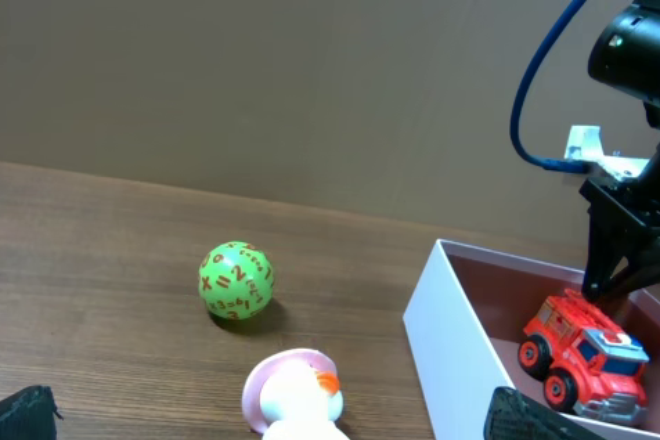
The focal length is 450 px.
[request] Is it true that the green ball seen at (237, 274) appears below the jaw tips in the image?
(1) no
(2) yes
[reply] 1
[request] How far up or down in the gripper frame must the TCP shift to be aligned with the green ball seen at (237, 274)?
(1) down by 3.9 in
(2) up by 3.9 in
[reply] 1
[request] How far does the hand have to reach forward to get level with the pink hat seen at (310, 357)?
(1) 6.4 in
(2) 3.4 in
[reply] 1
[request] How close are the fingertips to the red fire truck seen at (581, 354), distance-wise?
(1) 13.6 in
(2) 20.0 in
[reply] 1
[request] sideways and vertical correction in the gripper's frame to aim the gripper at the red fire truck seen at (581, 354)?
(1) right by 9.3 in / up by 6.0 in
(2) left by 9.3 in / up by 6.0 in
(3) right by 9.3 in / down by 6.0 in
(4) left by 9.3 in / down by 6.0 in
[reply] 3
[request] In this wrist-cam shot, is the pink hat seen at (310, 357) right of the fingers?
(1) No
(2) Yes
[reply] 2
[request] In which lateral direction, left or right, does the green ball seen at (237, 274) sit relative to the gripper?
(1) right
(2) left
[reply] 2
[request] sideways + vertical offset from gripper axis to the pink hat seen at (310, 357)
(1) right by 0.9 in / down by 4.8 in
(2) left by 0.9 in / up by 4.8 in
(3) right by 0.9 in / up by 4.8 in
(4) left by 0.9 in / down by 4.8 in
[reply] 1
